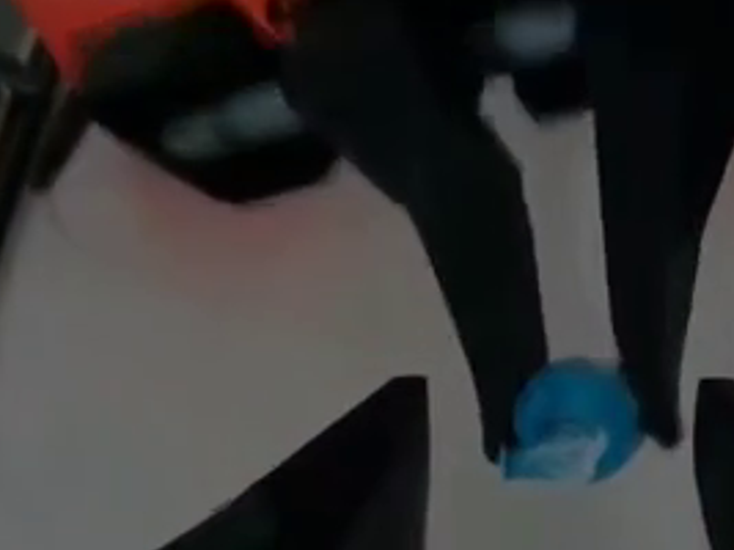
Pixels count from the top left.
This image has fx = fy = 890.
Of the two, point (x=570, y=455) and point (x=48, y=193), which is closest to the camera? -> point (x=570, y=455)
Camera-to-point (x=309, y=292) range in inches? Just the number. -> 19.4
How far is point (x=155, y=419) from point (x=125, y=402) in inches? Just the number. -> 0.8
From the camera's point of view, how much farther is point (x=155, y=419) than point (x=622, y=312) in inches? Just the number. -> 12.5
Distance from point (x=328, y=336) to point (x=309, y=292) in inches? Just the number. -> 1.3
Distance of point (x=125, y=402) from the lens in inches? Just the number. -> 18.5
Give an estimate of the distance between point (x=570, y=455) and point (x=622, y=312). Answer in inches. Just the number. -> 1.0
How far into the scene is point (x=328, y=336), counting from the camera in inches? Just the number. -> 18.6
